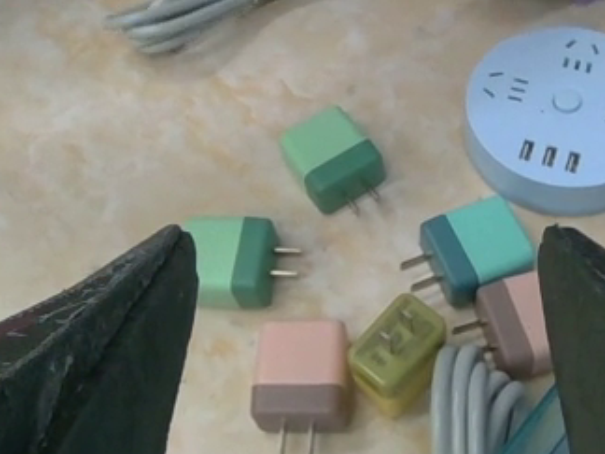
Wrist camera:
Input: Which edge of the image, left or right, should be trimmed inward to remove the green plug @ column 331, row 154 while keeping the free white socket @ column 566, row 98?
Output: left
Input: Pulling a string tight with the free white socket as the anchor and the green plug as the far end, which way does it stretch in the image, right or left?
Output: left
